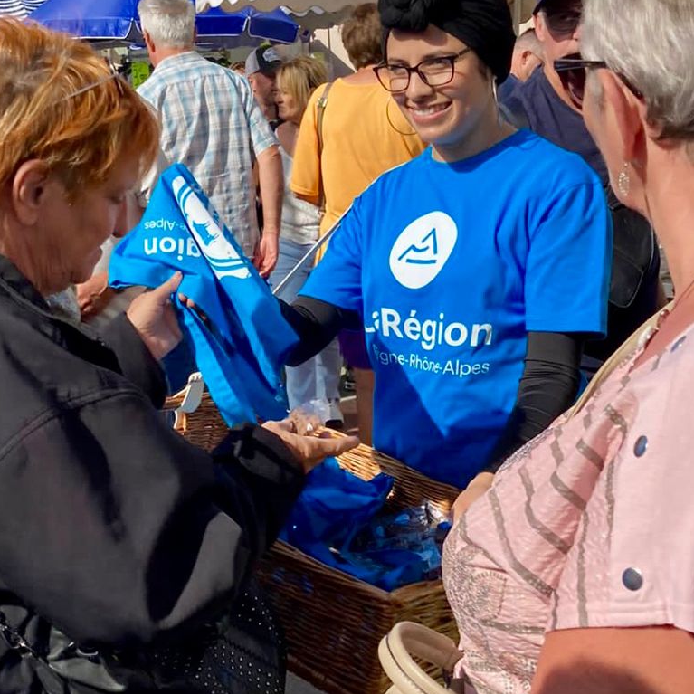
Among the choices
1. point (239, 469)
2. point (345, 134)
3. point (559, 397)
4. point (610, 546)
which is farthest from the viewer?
point (345, 134)

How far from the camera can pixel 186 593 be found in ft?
4.35

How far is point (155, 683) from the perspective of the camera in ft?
4.70

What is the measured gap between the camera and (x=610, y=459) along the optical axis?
3.49ft

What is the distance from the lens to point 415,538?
2175 millimetres

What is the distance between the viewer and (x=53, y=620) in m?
1.32

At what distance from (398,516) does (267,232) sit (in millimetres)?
3917

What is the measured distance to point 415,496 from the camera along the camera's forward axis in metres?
2.36

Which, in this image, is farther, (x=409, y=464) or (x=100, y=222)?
(x=409, y=464)

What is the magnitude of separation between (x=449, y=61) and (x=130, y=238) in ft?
2.48

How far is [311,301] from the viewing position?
2.52m

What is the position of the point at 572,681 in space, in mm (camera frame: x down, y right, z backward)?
(304, 205, -1016)

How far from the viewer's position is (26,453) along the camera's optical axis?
1280 millimetres

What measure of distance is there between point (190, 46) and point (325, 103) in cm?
81

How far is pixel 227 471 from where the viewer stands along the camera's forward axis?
1.56 metres

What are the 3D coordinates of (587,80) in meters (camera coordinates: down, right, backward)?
(-0.29, 0.26, -1.23)

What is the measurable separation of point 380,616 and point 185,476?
554 millimetres

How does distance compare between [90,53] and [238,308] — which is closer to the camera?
[90,53]

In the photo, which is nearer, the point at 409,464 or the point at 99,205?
the point at 99,205

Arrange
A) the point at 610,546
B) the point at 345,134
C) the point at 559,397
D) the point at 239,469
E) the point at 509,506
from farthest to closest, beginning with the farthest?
1. the point at 345,134
2. the point at 559,397
3. the point at 239,469
4. the point at 509,506
5. the point at 610,546

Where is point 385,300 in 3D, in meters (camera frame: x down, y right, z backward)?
(-0.10, 0.08, -2.42)

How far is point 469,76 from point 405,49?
159 millimetres

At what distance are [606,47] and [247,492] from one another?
74cm
